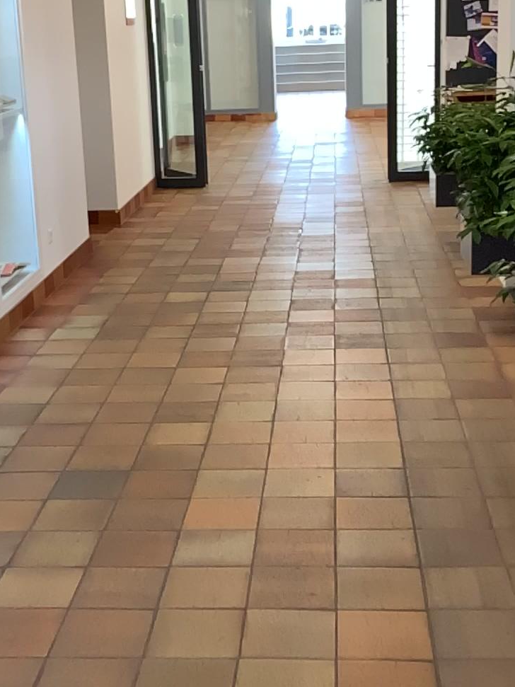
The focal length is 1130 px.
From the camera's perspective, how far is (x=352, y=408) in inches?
184

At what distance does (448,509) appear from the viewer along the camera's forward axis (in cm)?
376

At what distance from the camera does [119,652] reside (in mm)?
3021

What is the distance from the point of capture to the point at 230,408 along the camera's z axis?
4767 millimetres

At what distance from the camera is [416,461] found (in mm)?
4140

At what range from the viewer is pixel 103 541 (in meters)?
3.64

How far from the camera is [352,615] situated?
3.17 meters

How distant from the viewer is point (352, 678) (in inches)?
113
